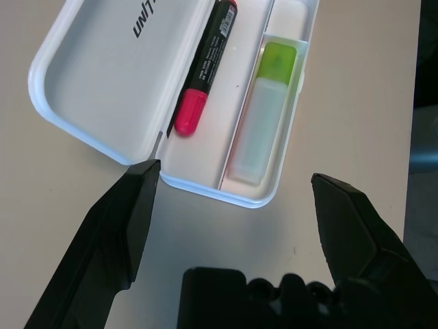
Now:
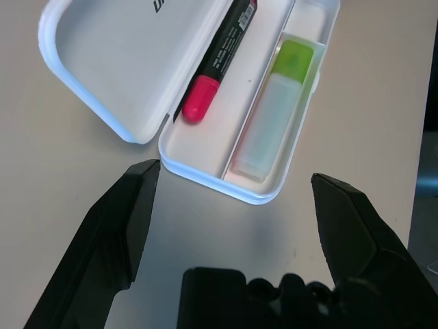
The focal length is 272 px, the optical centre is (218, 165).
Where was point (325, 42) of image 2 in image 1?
[307, 39]
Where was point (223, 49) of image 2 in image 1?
[207, 60]
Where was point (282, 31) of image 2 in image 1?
[264, 33]
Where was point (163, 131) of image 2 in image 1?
[158, 148]
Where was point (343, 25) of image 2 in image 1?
[324, 18]
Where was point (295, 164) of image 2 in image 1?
[288, 165]
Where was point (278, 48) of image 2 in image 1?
[262, 49]
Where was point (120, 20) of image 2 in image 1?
[103, 53]
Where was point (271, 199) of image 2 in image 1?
[267, 202]
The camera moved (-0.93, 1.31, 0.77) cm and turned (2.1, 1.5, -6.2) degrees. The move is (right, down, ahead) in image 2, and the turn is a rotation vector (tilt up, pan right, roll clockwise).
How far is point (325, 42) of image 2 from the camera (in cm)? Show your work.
Match in image 1: (307, 39)
Lens distortion: small
With the camera's turn undone = (307, 39) rotated by (-2.1, -1.5, 6.2) degrees = (310, 62)
Shift in y = 62 − 42 = 20 px
Pixels from centre = 62 − 165 = -103 px
Depth = (focal length × move down − pixels from centre × move ahead) ÷ shift = (272 × 1.31 − (-103) × 0.77) ÷ 20 = (356.32 − (-79.31)) ÷ 20 = 435.63 ÷ 20 = 21.8 cm
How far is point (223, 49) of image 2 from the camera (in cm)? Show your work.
Match in image 1: (207, 60)
Lens distortion: small
With the camera's turn undone = (207, 60) rotated by (-2.1, -1.5, 6.2) degrees = (211, 70)
Shift in y = 70 − 49 = 21 px
Pixels from centre = 70 − 165 = -95 px
Depth = (focal length × move down − pixels from centre × move ahead) ÷ shift = (272 × 1.31 − (-95) × 0.77) ÷ 21 = (356.32 − (-73.15)) ÷ 21 = 429.47 ÷ 21 = 20.5 cm
